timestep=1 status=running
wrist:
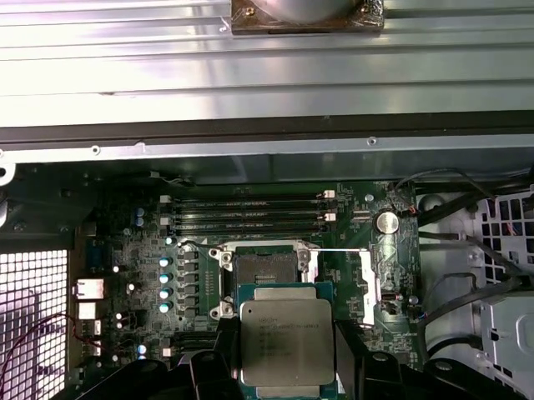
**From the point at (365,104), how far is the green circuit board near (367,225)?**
0.124m.

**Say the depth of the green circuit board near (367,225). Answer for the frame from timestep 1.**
0.307m.

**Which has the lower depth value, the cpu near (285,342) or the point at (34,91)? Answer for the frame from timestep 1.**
The cpu near (285,342).

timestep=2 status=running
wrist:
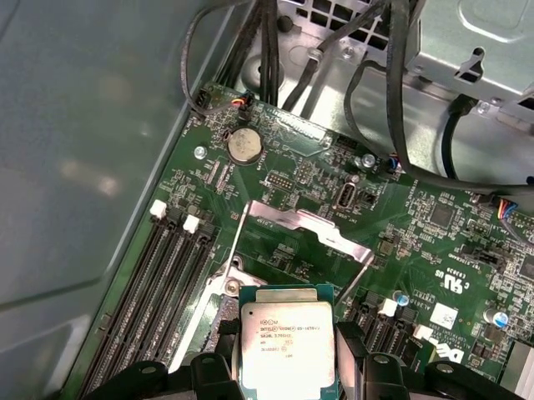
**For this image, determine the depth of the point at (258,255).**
0.194m.

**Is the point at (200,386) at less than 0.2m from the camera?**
Yes.

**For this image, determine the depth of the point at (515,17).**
0.116m.

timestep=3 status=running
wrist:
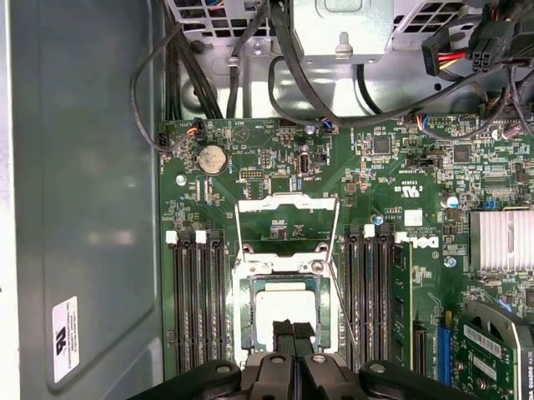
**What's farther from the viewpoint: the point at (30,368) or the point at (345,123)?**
The point at (345,123).

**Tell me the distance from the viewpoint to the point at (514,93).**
0.225m.

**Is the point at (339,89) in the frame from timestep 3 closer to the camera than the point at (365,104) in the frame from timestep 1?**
Yes.

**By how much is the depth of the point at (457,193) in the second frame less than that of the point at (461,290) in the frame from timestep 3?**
0.046m.

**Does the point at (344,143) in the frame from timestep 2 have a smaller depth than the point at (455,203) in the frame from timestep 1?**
Yes.

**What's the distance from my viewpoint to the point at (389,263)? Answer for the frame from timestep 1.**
0.303m.

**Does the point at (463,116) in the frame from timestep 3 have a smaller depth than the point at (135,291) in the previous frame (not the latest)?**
No.

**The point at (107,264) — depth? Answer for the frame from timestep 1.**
0.307m.

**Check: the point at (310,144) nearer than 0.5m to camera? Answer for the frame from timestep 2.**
Yes.

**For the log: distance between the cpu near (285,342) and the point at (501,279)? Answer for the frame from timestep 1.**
0.238m.

